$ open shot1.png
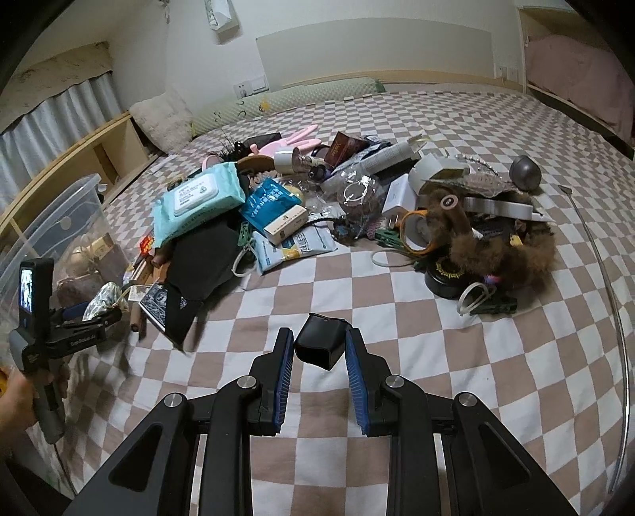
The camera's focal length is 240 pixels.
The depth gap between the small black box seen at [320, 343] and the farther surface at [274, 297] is 13.0 cm.
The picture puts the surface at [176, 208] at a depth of 28.6 cm.
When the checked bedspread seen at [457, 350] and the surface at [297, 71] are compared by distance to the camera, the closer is the checked bedspread seen at [457, 350].
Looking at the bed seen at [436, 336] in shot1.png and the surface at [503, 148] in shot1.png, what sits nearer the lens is the bed seen at [436, 336] in shot1.png.
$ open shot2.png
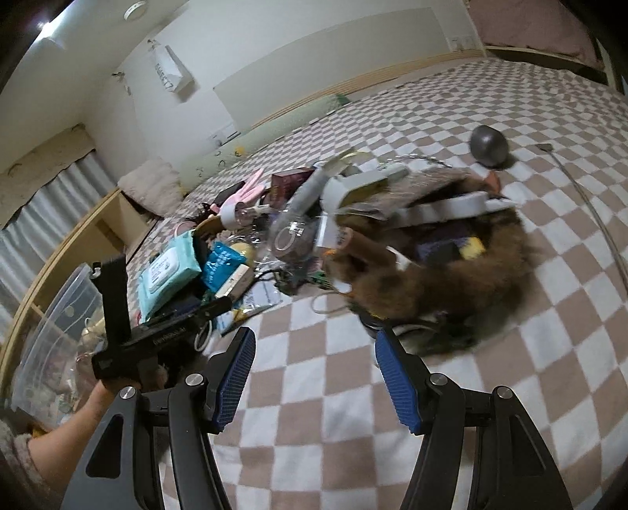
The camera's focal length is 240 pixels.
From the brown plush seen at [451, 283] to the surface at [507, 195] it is 18.0 cm.
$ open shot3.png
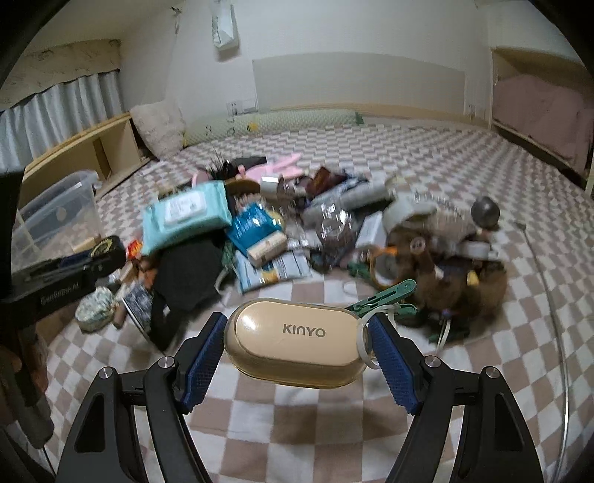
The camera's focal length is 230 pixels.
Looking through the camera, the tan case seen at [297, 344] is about 9.3 cm away.
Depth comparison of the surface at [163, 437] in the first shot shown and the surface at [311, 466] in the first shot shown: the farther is the surface at [311, 466] in the first shot shown.
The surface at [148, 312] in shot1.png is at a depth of 25.2 cm.
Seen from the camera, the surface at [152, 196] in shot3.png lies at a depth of 58.8 cm.
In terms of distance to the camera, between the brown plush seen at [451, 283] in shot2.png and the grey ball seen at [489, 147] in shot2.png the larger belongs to the grey ball.
